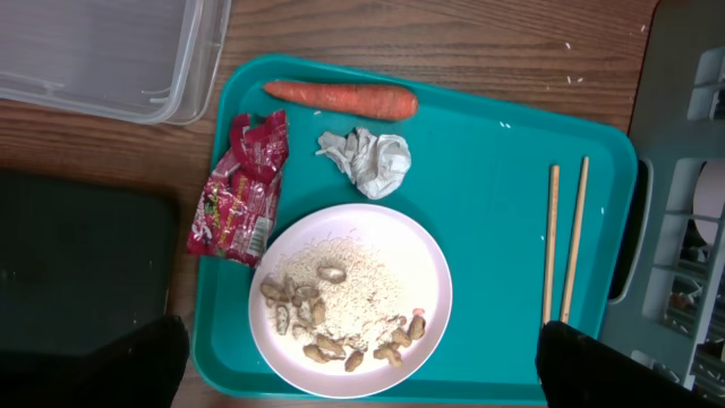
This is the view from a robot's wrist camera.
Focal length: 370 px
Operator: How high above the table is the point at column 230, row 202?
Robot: 0.018 metres
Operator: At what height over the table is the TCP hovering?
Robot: 0.240 metres
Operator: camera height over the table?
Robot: 0.331 metres
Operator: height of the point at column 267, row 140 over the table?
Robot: 0.034 metres
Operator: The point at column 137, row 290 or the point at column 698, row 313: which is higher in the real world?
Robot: the point at column 698, row 313
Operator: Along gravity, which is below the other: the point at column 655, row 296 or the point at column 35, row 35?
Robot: the point at column 35, row 35
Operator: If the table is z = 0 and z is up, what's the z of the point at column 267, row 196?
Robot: 0.020 metres
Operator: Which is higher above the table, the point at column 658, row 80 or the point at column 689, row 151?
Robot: the point at column 689, row 151
